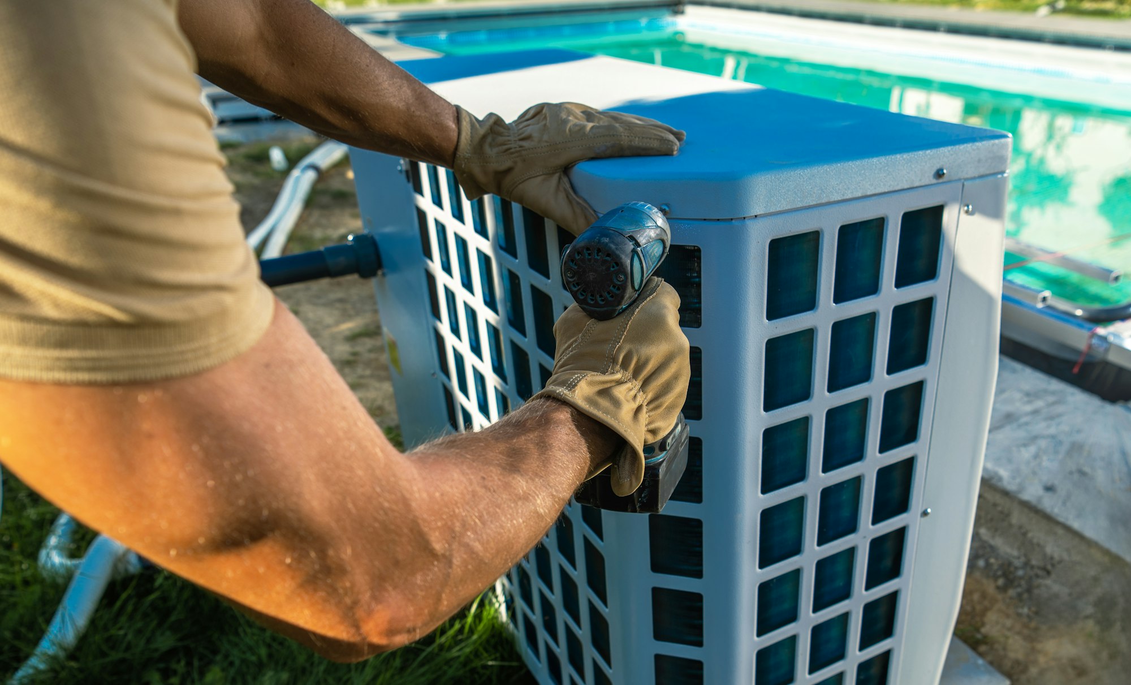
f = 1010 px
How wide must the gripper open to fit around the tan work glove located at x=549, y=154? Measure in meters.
0.104
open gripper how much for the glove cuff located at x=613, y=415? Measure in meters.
0.083
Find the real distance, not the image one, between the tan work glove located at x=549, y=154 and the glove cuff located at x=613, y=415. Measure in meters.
0.265
